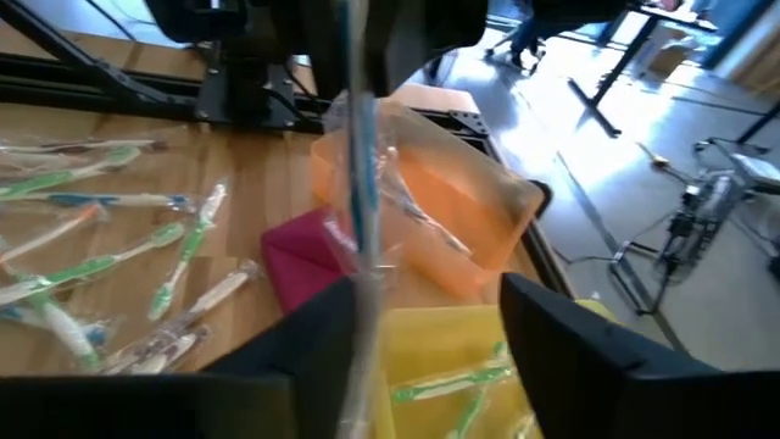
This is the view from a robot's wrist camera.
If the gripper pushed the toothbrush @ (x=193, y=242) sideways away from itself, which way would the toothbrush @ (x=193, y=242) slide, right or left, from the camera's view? Left
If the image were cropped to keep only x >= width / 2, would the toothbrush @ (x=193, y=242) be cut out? Yes
